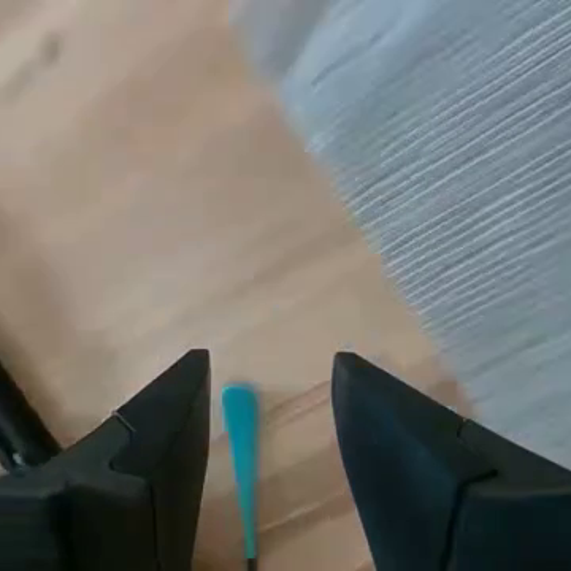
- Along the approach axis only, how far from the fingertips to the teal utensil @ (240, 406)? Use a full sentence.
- Depth-wise, along the approach, the teal utensil @ (240, 406) lies in front of the fingers by 12.2 cm.
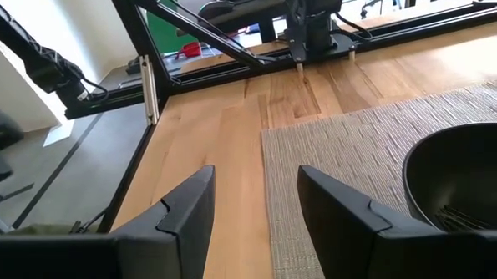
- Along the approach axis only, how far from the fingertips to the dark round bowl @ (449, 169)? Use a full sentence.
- Depth-wise, along the approach, the dark round bowl @ (449, 169) lies in front of the fingers by 12.7 cm.
